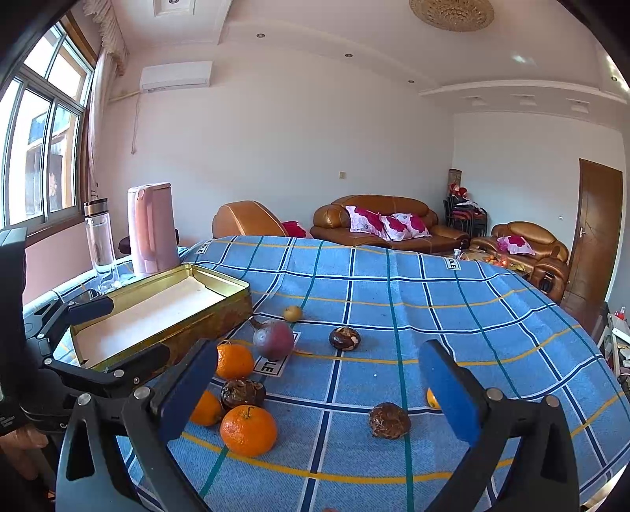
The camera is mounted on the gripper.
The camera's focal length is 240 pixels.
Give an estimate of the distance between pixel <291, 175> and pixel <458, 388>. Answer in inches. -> Roughly 112.6 in.
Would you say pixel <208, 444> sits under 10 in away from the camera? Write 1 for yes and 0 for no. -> 1
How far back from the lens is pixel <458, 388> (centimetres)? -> Close to 7.1 cm.
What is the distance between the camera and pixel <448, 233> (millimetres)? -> The depth is 3078 mm.
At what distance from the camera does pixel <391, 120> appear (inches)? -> Around 117.9 in.
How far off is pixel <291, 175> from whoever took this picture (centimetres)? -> It's roughly 265.7 cm from the lens.
